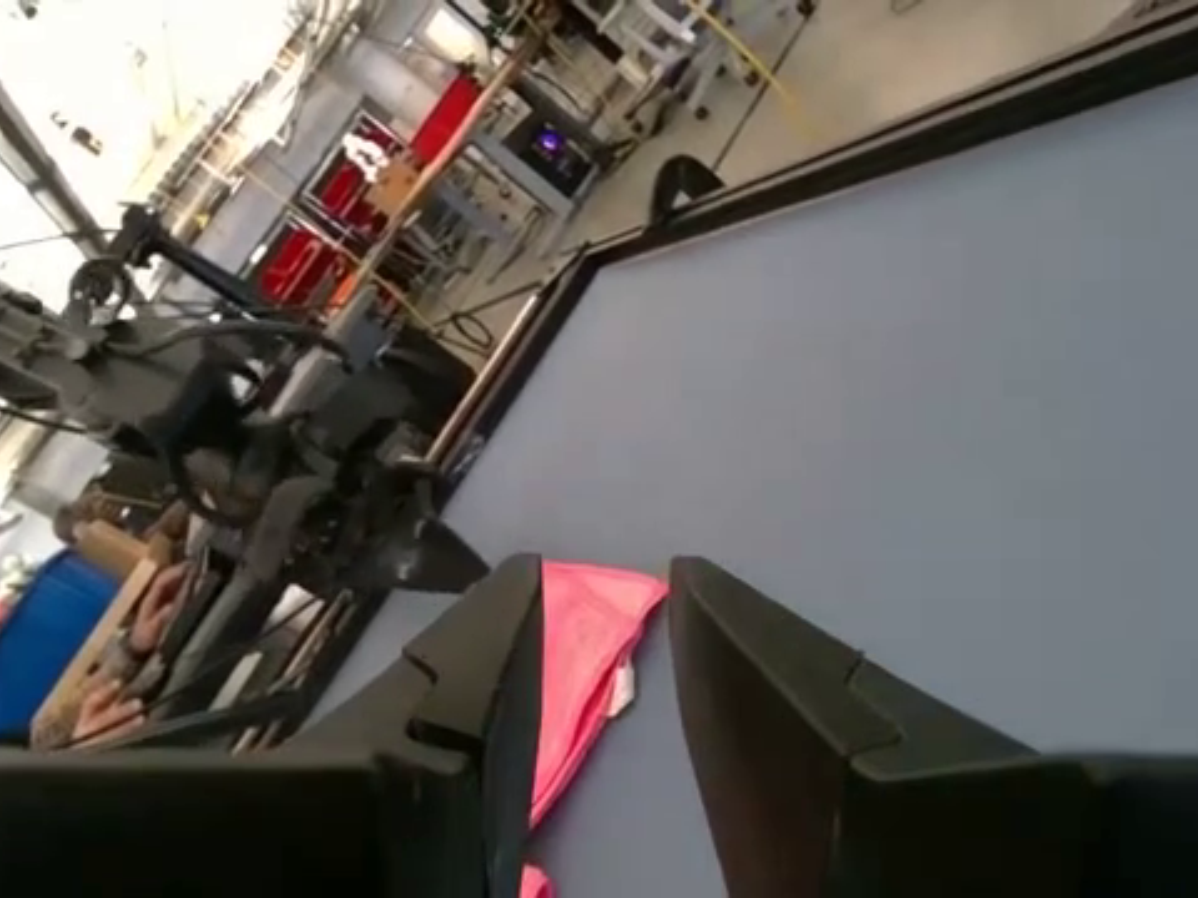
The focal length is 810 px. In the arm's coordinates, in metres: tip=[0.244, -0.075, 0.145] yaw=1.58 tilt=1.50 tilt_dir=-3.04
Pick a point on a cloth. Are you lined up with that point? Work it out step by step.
Cloth: pixel (602, 599)
Going straight down, the gripper lands: below the picture
Error right in the picture ~ -0.126 m
Error up in the picture ~ 0.236 m
Picture right, in the arm's axes = (cos(yaw), sin(yaw)) = (cos(1.58), sin(1.58)) = (-0.009, 1.000)
Picture up, in the arm's axes = (-sin(yaw), cos(yaw)) = (-1.000, -0.009)
Move = error right * picture right + error up * picture up = -0.126 * (-0.009, 1.000) + 0.236 * (-1.000, -0.009) = (-0.235, -0.128) m
Target = tip + move = (0.244, -0.075) + (-0.235, -0.128) = (0.009, -0.203) m
Length of the move = sqrt((-0.235)**2 + (-0.128)**2) = 0.268 m
Lined up (within 0.02 m)? 0.268 >= 0.02, so no
